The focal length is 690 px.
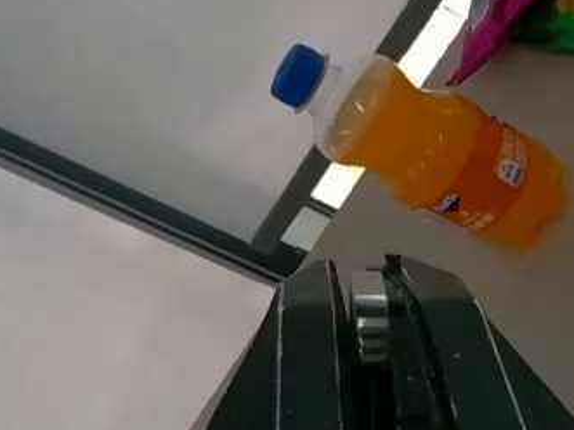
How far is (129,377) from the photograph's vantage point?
0.934 meters

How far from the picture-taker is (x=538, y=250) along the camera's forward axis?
0.356m

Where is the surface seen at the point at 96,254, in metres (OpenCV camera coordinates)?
(-0.232, 0.047, 0.837)

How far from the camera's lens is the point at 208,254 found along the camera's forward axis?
2.667ft

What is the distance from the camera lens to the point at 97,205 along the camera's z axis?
787 mm

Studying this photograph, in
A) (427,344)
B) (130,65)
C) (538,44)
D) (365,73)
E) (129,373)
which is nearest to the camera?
(427,344)

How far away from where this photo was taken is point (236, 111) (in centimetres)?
73.5

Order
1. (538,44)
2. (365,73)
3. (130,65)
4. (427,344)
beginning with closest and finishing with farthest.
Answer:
(427,344) → (365,73) → (538,44) → (130,65)

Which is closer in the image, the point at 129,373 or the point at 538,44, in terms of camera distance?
the point at 538,44

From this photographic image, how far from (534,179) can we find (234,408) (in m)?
0.305

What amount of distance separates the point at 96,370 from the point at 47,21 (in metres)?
0.472

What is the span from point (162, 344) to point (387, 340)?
865 mm

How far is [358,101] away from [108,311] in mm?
642

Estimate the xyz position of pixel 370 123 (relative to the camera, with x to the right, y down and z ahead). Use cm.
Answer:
(3.9, -4.3, 32.0)

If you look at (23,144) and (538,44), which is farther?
(23,144)

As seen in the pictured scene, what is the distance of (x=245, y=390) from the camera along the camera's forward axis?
0.068 metres

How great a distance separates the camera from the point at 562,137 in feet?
1.234

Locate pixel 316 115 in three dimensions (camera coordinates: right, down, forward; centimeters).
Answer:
(1.4, -4.8, 33.2)

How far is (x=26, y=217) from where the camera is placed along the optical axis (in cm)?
80.6

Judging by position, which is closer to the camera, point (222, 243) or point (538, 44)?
point (538, 44)

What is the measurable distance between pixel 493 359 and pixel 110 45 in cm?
68.3

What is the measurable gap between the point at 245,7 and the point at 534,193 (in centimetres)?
41.8

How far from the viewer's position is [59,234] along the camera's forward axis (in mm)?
822
